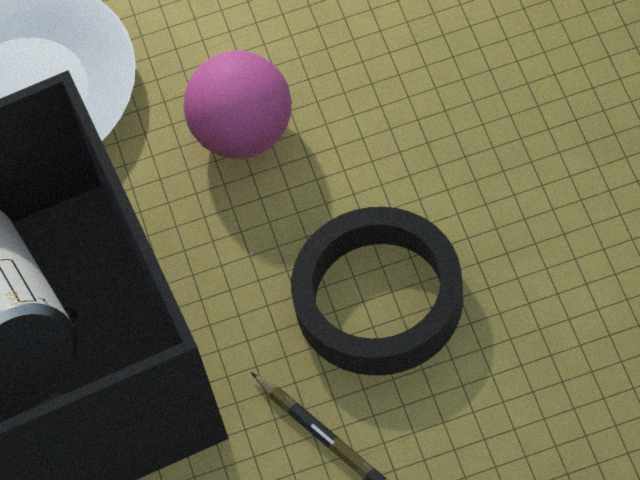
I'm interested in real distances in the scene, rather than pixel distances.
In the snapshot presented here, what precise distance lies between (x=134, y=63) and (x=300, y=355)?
0.228 meters

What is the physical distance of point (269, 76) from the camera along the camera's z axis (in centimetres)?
127.0

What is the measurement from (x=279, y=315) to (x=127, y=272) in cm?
9.9

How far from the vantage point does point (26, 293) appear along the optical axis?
3.829 ft

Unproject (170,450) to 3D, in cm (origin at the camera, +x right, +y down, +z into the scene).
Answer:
(-8.6, 12.0, 119.8)

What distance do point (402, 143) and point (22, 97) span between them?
0.245m

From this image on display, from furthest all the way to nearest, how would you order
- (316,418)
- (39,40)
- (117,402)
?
(39,40) → (316,418) → (117,402)

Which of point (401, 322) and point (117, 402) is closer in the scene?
point (117, 402)

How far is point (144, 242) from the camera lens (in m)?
1.149

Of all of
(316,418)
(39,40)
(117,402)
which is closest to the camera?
(117,402)

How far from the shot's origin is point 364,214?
1.254m

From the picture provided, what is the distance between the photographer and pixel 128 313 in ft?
4.139

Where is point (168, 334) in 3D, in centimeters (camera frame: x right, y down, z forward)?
(-9.1, 5.6, 125.2)

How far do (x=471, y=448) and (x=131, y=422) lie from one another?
197 millimetres

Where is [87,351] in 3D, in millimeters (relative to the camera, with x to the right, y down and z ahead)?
(-139, 67, 1252)

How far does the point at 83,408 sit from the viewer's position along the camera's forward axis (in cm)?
111.6

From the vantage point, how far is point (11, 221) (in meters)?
1.299

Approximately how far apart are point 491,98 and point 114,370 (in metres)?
0.292

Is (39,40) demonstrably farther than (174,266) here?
Yes

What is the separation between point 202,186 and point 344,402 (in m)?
0.176

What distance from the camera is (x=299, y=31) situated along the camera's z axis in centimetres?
135.4

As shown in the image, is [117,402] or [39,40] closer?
[117,402]

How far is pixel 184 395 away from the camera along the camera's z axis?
1152 mm
